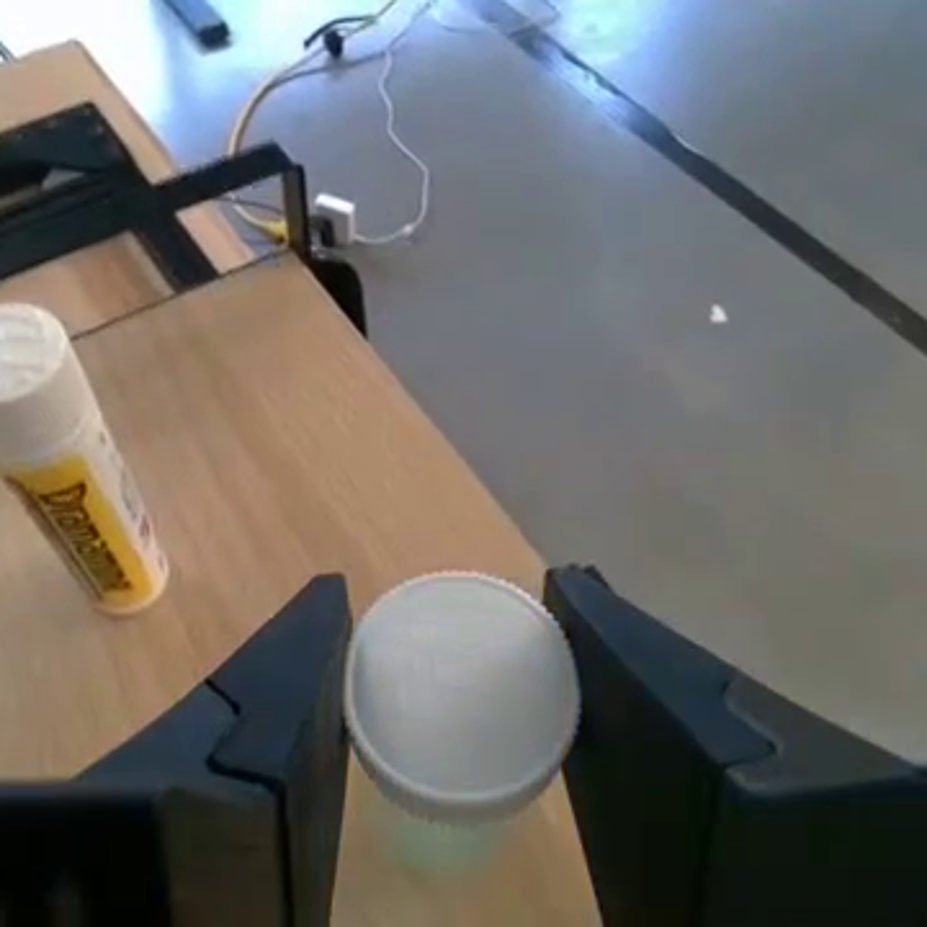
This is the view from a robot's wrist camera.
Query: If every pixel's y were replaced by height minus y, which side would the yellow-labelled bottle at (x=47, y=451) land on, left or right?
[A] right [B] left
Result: [B] left
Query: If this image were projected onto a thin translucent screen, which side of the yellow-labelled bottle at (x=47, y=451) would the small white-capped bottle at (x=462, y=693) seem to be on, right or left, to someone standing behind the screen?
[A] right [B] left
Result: [B] left
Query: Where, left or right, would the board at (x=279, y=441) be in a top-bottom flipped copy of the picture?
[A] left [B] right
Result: [A] left
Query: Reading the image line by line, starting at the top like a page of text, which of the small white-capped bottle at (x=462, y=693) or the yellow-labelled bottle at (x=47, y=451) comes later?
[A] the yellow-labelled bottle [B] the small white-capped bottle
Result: [B] the small white-capped bottle
